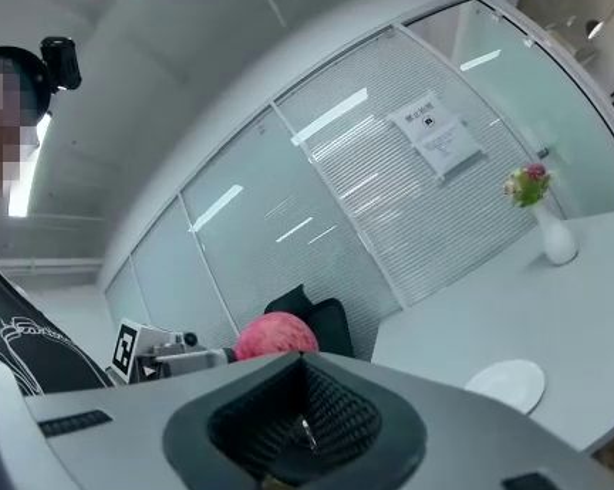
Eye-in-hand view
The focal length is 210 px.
### Estimate how far from the lens the surface at <219, 132> is. (Unit: feet) Roughly is fine. Format: JSON
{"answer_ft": 5}

### I'd like the distance from the camera to the surface at <329, 263>. (Unit: feet) Roughly is fine. Format: JSON
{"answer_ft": 4}

### Determine whether the surface at <307, 148> or the surface at <391, 181> is closer to the camera. Format: JSON
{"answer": "surface at <391, 181>"}

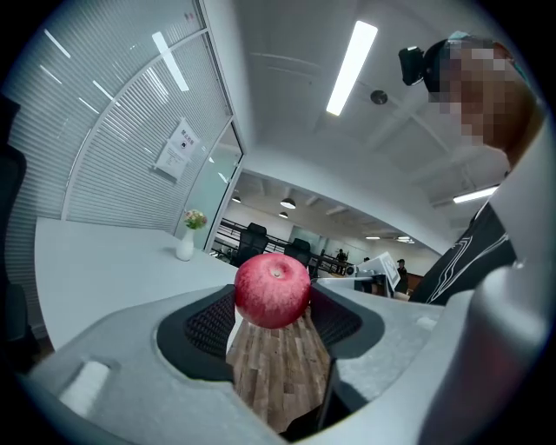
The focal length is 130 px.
### Estimate how far from the lens the surface at <347, 252> is. (Unit: feet) Roughly is fine. Format: JSON
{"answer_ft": 16}

### I'd like the distance from the camera to the surface at <321, 148>. (Unit: feet) Roughly is fine. Format: JSON
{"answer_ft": 9}

### Determine whether the apple @ <272, 289> or the surface at <192, 145> is closer to the camera. Format: JSON
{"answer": "apple @ <272, 289>"}

